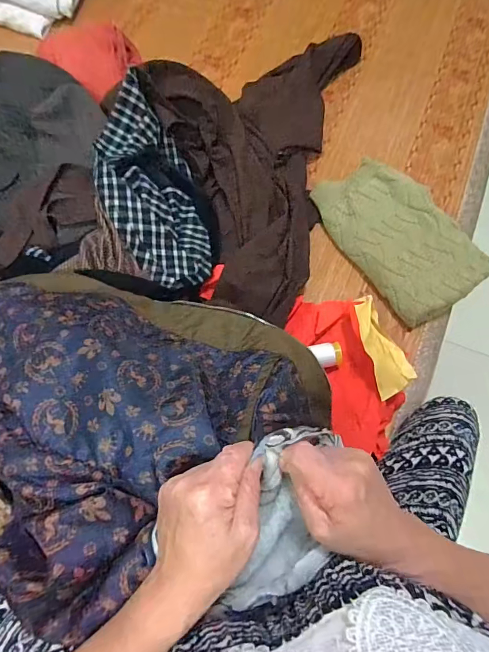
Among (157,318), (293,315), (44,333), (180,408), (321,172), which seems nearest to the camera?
(180,408)

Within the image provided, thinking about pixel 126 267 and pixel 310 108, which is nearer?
pixel 126 267

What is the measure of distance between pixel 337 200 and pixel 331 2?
648 mm

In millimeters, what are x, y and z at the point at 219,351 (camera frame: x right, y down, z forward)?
(-29, 32, 468)

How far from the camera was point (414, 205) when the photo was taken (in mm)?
799

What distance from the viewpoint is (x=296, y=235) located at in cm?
74.1

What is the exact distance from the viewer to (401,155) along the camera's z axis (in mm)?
900

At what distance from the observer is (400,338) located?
71.9 centimetres

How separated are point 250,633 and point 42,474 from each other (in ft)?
0.690

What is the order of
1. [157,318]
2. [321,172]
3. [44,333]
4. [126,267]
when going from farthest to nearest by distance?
[321,172] > [126,267] > [157,318] > [44,333]

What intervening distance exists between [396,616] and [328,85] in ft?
3.494

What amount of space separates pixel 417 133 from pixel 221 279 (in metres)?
0.601

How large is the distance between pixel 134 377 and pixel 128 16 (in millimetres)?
1109

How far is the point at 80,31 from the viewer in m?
0.799

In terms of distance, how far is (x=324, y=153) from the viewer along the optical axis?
0.903 meters

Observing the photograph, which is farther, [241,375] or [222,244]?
[222,244]

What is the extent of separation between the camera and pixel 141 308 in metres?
0.490

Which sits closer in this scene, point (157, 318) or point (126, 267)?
point (157, 318)

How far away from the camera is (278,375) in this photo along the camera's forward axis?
1.274ft

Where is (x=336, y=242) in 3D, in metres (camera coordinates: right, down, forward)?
(0.187, -0.165, 0.802)

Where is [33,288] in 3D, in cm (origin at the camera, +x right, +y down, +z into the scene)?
(-26.0, -4.3, 49.9)

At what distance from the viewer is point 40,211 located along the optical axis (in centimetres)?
67.1

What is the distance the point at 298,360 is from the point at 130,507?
234 millimetres
